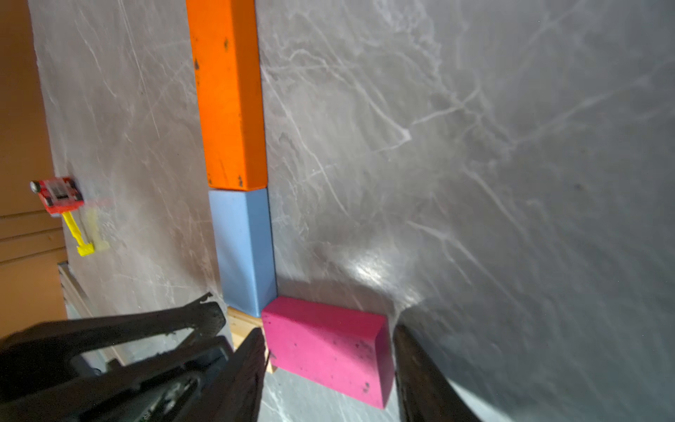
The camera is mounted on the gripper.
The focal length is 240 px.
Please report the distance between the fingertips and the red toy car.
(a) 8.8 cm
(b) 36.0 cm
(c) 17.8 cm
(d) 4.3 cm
b

